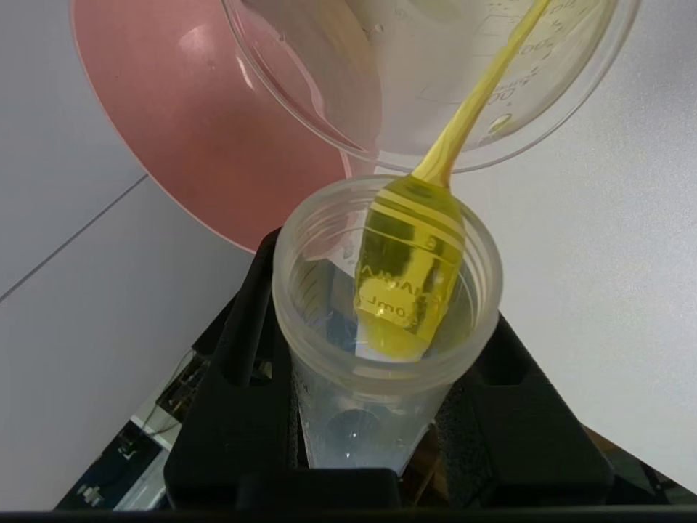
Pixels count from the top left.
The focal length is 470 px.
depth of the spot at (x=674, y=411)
The estimated depth of the spot at (x=674, y=411) from the camera is 11.4 inches.

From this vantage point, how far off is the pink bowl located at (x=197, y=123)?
Looking through the camera, the pink bowl located at (x=197, y=123) is about 10.2 inches away.

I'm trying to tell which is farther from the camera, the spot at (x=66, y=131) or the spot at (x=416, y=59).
As for the spot at (x=66, y=131) and the spot at (x=416, y=59), the farther away is the spot at (x=66, y=131).

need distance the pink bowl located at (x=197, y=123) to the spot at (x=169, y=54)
The actual distance between the pink bowl located at (x=197, y=123) and the spot at (x=169, y=54) is close to 1.5 inches.

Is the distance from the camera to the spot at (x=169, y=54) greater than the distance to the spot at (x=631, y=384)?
No.

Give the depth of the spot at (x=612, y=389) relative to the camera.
In this image, the depth of the spot at (x=612, y=389) is roughly 12.0 inches.

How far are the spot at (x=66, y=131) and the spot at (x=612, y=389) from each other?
Taking depth into account, the spot at (x=66, y=131) and the spot at (x=612, y=389) are 15.4 inches apart.

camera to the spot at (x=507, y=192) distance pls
From the viewpoint of this photo, the spot at (x=507, y=192) is 9.4 inches away.

